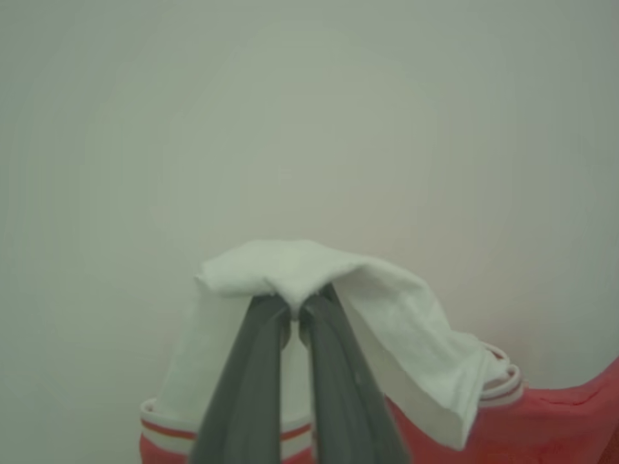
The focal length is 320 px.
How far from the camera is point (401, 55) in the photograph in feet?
1.03

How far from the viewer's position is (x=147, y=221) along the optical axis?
0.20 meters

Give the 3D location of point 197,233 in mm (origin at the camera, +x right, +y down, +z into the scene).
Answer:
(-80, 1, 216)

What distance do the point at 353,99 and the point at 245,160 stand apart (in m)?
0.12

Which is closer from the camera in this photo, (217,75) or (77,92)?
(77,92)

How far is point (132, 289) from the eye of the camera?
200 mm

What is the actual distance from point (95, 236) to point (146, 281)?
0.145 feet

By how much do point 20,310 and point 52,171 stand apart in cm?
9.1

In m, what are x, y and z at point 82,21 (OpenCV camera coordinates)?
(-0.162, -0.152, 0.207)

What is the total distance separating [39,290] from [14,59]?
149 millimetres

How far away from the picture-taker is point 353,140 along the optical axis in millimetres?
307

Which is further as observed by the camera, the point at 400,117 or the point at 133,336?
the point at 400,117

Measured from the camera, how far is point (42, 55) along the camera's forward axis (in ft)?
0.61

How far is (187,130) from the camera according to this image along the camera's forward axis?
0.23m

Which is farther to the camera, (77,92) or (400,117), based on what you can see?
(400,117)

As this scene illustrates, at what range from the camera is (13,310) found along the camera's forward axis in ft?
0.56

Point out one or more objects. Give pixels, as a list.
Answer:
- garment (397, 321)

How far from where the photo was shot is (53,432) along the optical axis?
18.7 centimetres
